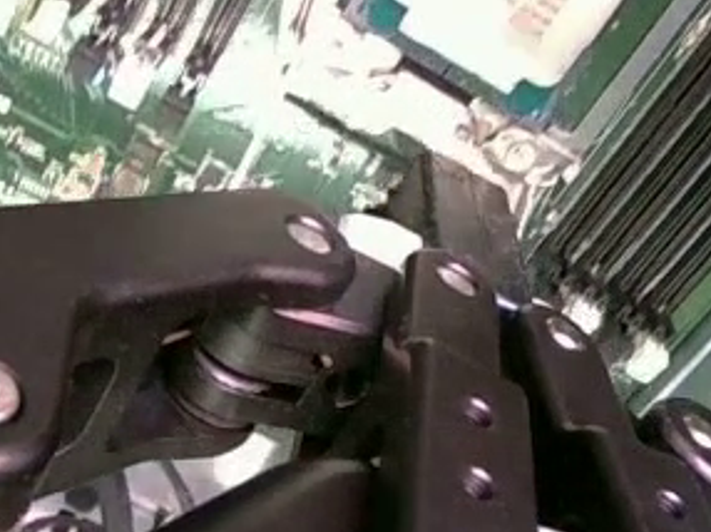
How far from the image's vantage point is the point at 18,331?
0.254 ft

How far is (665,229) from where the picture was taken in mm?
232

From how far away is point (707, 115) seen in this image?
0.218 metres

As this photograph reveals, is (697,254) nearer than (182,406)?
No

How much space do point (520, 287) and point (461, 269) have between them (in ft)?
0.039

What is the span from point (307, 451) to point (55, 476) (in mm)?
31

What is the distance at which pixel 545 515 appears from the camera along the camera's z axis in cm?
10.2

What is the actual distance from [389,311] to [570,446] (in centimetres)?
2.8

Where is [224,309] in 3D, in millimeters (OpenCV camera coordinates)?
(-14, 5, 106)

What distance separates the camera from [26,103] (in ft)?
0.756

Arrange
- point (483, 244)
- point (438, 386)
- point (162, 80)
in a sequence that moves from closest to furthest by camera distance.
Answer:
point (438, 386) → point (483, 244) → point (162, 80)

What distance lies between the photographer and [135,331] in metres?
0.096

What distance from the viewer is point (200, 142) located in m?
0.232

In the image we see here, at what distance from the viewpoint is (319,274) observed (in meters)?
0.115

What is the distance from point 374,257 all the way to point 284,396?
27mm

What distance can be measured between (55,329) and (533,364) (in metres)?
0.059

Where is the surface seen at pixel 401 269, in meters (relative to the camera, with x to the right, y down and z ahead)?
(0.006, 0.001, 0.127)

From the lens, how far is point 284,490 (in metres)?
0.081

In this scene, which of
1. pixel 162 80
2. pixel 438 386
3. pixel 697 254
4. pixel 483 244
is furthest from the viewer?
pixel 697 254

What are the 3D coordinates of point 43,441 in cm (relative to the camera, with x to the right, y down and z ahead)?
(-2.2, 1.2, 7.0)

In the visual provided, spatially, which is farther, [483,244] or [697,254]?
[697,254]

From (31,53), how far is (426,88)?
0.294 ft

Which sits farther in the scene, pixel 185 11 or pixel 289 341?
pixel 185 11
